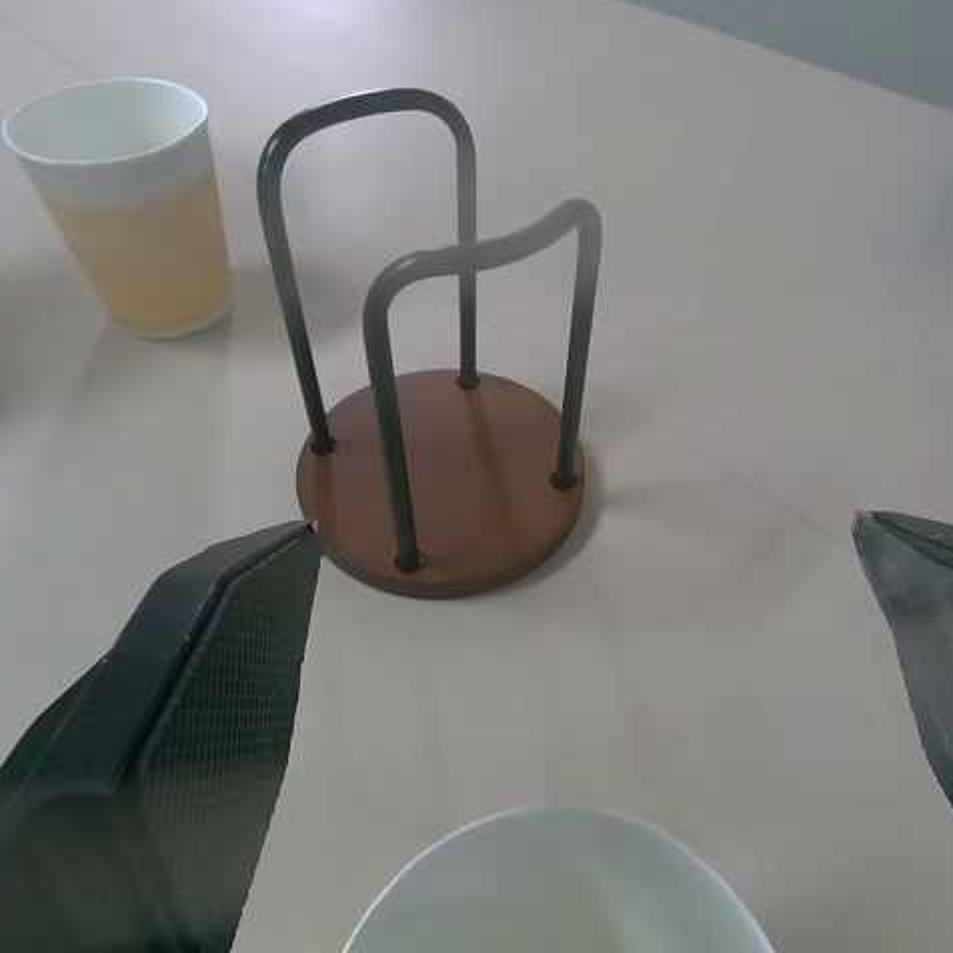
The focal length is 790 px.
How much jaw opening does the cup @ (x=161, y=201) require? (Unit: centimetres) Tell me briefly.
The span of the cup @ (x=161, y=201) from edge to edge is 6.1 cm.
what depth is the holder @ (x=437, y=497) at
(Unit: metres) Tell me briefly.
The depth of the holder @ (x=437, y=497) is 0.283 m.
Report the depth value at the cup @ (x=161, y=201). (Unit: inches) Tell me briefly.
The range from the camera to the cup @ (x=161, y=201) is 11.8 in.
